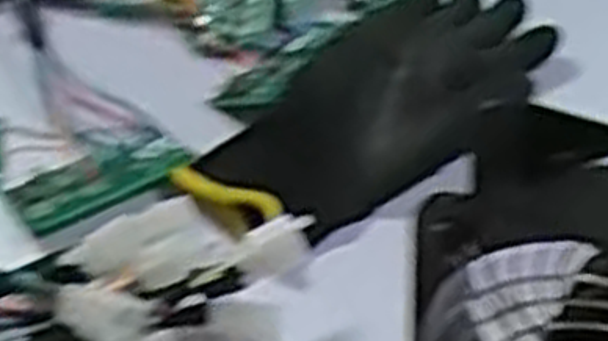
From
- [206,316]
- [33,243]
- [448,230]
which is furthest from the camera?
[33,243]

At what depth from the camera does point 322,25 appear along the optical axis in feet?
2.123

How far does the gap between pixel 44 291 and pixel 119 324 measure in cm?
4.0

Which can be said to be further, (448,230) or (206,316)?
(206,316)

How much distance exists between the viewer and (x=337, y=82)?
23.46 inches

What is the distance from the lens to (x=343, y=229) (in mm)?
556

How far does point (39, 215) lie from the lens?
56.6cm

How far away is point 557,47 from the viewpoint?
0.635 m

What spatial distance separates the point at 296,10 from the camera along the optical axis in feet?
2.195

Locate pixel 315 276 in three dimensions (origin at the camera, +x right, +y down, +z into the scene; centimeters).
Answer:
(0.5, 4.5, 53.8)

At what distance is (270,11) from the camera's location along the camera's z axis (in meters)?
0.660

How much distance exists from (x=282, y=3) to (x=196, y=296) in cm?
23.0

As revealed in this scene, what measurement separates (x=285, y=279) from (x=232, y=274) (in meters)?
0.031

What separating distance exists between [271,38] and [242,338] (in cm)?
21.7

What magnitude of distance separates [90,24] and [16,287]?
0.260m

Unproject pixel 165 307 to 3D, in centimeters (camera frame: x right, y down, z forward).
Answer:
(-5.1, 5.0, 47.0)

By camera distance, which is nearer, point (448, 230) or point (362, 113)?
point (448, 230)

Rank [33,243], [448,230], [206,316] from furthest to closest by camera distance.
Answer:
[33,243]
[206,316]
[448,230]

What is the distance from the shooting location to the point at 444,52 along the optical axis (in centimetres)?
61.7

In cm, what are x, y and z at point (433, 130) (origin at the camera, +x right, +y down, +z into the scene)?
(5.9, -1.8, 56.9)

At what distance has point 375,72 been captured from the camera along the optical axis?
600 mm

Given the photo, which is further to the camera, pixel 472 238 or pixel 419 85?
pixel 419 85

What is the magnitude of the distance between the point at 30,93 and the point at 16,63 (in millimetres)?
18
